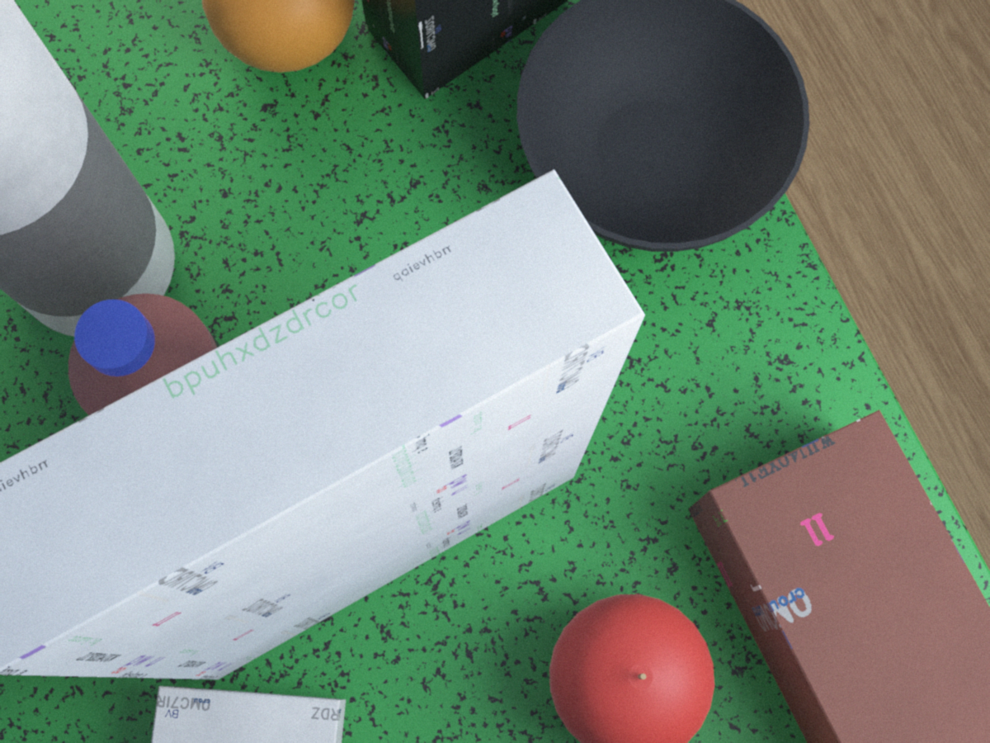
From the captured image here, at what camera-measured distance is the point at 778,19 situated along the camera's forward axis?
1.532m

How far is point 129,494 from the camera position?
352 mm

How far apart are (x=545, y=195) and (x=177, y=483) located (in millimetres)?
138

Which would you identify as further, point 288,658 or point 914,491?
point 288,658

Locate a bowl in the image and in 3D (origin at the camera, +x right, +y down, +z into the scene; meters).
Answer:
(664, 118), at (0.097, -0.144, 0.703)

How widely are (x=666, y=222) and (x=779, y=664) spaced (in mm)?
243

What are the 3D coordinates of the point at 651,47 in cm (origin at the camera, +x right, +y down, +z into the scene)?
(8.8, -18.3, 69.8)

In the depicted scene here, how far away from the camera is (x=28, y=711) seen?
24.54 inches

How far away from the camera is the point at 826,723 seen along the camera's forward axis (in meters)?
0.569

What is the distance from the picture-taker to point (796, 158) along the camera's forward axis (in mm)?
643

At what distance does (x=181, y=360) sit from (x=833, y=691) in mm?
332

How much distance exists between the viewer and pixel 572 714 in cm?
57.3

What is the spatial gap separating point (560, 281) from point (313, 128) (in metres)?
0.374

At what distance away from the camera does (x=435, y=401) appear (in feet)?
1.178

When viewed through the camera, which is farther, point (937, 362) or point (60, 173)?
point (937, 362)

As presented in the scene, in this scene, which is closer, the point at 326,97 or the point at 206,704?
the point at 206,704

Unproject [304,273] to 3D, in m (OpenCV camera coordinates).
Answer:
(-0.106, -0.054, 0.682)

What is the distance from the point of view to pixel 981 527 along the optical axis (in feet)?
4.525
